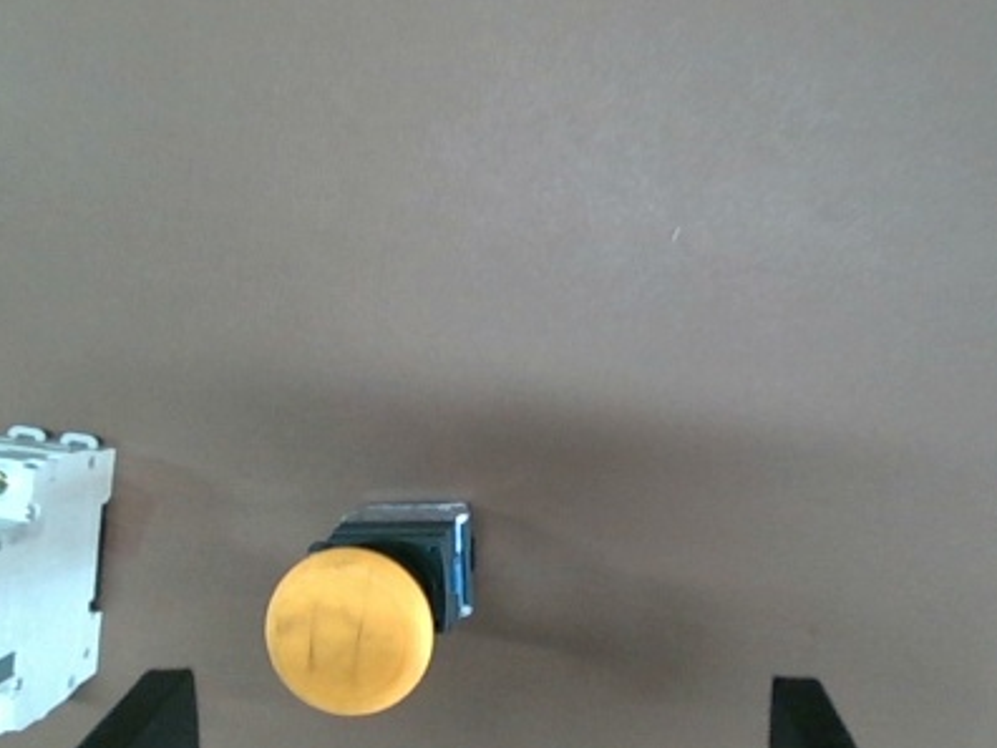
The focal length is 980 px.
the yellow button at x=353, y=625 sideways distance from gripper	Left by 3.5 cm.
gripper advance to level with the yellow button at x=353, y=625	5.7 cm.
